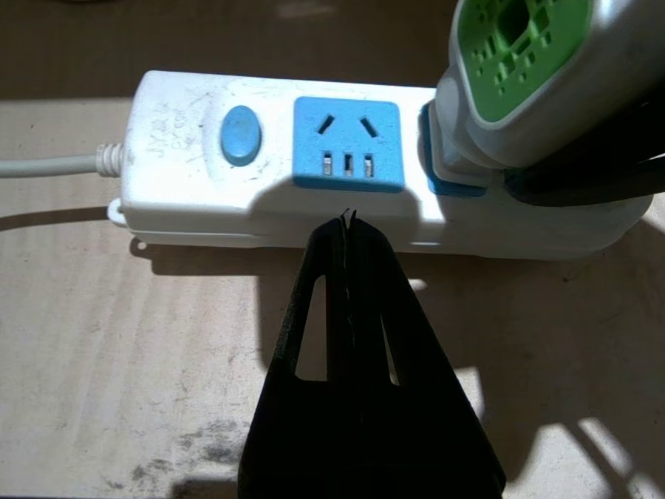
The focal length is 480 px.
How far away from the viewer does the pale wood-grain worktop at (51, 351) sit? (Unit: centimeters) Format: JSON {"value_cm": 17}
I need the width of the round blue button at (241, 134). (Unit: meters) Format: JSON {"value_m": 0.01}
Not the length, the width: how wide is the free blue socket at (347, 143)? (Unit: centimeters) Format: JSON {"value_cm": 3}
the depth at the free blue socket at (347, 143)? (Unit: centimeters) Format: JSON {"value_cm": 13}
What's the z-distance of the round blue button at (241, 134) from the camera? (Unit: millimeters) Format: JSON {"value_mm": 134}
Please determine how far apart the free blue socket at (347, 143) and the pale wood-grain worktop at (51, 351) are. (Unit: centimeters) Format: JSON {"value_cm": 12}
